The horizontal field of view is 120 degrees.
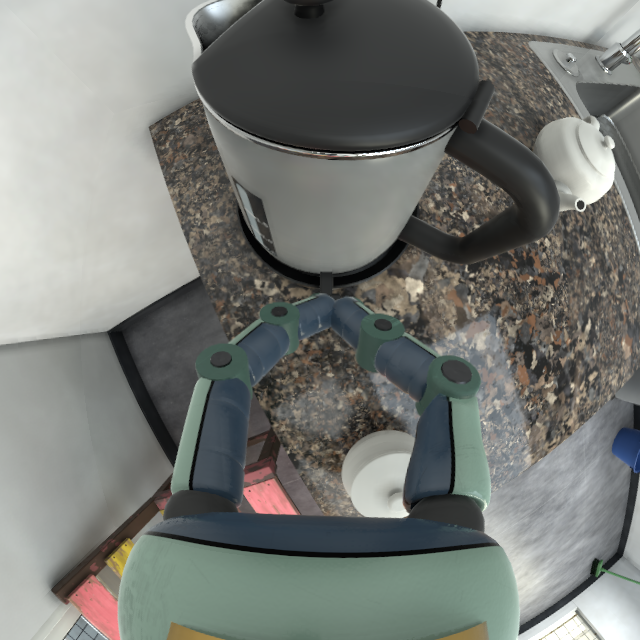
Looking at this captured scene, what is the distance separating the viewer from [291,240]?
188 mm

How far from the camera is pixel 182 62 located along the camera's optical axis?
0.22m

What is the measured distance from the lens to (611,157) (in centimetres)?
19.5

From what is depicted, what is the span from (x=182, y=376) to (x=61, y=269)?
2.714 ft

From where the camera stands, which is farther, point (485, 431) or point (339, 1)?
point (485, 431)

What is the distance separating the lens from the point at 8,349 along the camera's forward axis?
1.843 feet

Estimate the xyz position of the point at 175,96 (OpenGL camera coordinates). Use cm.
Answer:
(-17.3, 26.8, -26.9)

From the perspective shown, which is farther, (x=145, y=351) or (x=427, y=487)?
(x=145, y=351)

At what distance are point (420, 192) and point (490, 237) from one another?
52 mm

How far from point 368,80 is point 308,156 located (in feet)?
0.11

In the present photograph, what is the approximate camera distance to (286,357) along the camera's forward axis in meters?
0.30

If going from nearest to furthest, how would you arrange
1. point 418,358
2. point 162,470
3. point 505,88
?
point 418,358
point 505,88
point 162,470

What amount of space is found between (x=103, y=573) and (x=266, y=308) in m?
1.04

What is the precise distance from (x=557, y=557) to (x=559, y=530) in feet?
1.24

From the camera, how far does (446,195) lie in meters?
0.30

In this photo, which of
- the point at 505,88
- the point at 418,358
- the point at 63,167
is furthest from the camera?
the point at 505,88

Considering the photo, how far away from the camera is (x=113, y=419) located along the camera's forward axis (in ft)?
3.05

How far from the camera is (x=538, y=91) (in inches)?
11.47

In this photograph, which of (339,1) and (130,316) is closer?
(339,1)

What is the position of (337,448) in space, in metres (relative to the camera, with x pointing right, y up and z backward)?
(0.019, -0.138, -0.309)

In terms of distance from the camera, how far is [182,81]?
0.25m

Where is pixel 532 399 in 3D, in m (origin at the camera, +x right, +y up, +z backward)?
(0.266, -0.099, -0.309)

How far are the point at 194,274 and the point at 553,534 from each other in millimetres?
2653
